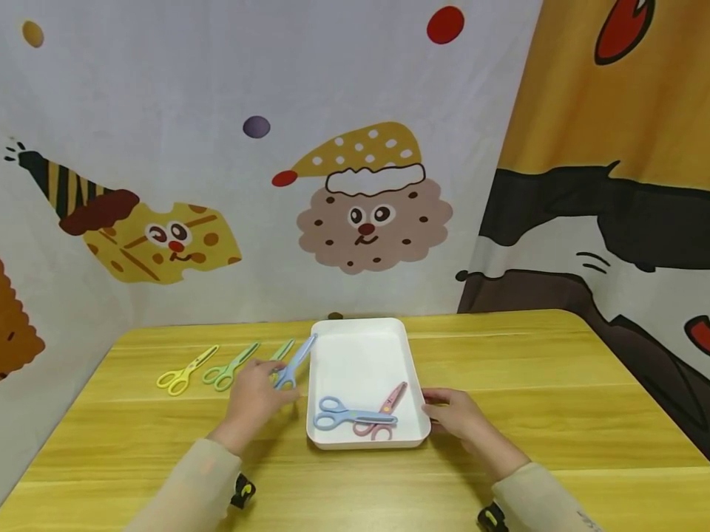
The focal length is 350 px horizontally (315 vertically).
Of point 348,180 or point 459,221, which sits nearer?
point 348,180

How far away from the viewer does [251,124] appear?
0.47 m

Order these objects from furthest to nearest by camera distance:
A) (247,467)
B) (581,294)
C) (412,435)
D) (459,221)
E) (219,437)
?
(581,294) → (459,221) → (412,435) → (247,467) → (219,437)

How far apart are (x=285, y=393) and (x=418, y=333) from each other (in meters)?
0.35

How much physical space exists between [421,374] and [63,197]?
699 mm

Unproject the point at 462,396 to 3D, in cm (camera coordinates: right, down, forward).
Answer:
(15.7, 21.2, 52.1)

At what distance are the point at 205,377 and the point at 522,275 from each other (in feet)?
2.20

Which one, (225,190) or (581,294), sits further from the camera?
(581,294)

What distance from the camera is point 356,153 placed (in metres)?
0.52

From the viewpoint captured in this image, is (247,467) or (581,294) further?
(581,294)

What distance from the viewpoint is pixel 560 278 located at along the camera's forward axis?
0.76 metres

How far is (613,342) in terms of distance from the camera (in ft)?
2.39

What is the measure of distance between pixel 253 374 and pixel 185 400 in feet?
0.66

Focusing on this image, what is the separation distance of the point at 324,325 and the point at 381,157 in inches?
15.02

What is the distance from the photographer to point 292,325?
758mm

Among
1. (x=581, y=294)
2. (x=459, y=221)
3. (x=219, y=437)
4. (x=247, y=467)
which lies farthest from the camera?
(x=581, y=294)

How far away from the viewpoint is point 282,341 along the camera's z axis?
0.72m

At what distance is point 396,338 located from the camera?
692 millimetres

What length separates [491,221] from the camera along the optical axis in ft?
2.10

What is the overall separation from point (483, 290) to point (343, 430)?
42.7 centimetres

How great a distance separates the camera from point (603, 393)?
629 millimetres

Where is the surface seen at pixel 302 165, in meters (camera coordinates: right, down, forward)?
(-0.080, -0.168, 0.519)

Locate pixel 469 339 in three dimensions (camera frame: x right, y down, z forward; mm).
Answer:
(237, 170, 742)
